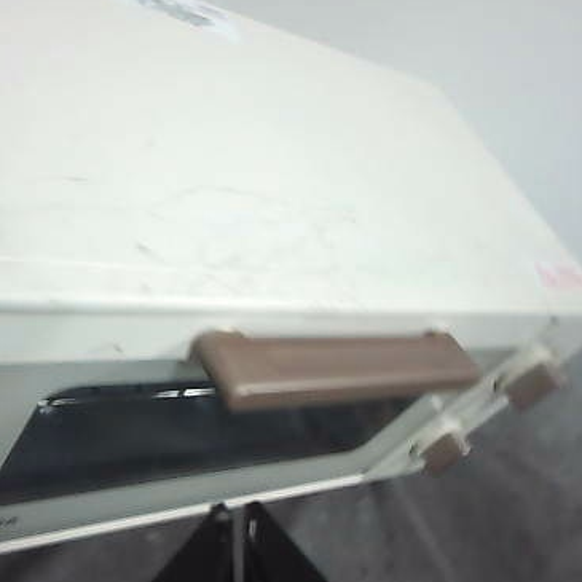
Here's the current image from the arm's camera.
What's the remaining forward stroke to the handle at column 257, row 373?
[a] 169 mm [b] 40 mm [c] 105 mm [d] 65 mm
c
